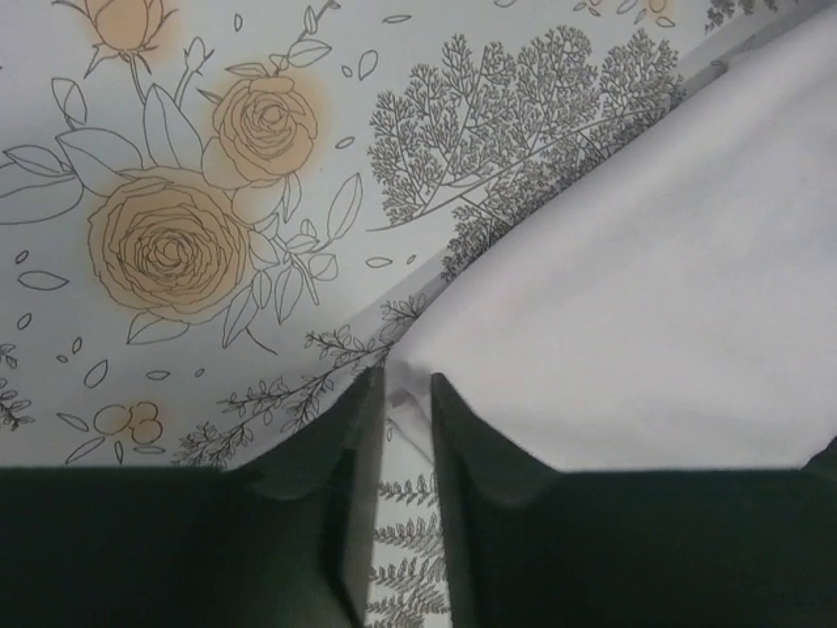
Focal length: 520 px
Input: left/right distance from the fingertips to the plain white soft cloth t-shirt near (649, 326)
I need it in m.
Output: right: 0.094
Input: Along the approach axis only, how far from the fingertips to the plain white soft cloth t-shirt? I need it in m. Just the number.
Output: 0.042
